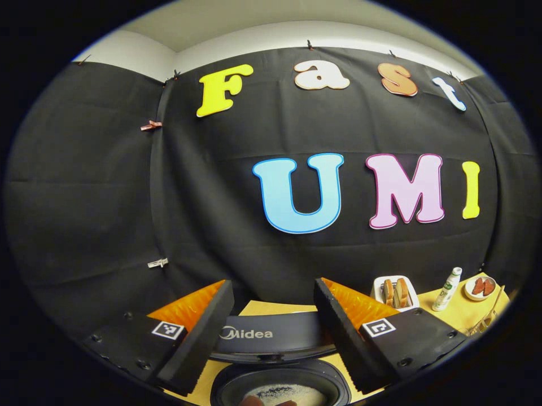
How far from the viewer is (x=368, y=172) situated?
1.885 ft

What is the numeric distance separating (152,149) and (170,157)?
4.90 inches

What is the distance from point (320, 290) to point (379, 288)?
470 mm

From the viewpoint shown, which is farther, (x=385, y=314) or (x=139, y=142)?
(x=139, y=142)

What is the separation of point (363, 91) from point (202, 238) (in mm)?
988

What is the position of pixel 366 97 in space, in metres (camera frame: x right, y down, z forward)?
(0.386, -0.492, 0.539)

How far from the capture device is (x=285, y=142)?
2.066 feet

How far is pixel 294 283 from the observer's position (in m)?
0.654

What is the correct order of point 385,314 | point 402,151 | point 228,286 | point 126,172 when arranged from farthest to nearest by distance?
point 126,172
point 402,151
point 228,286
point 385,314

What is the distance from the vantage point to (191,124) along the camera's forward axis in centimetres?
69.6

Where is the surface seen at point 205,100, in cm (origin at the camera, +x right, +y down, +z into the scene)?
(-30.6, -54.6, 67.3)

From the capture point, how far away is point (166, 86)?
703 mm

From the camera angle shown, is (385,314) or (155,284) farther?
(155,284)

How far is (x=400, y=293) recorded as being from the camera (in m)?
0.336

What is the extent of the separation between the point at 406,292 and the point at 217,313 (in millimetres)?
482

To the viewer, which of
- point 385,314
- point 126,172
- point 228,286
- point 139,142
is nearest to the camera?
point 385,314

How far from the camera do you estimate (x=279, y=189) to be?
0.650 m

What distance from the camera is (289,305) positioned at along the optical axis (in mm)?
658

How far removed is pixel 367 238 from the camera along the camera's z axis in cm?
58.7

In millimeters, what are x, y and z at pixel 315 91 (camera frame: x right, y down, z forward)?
(178, -513, 585)

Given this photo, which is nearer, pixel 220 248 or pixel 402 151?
pixel 402 151

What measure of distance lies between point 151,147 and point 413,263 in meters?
1.314

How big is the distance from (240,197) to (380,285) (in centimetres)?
61.4
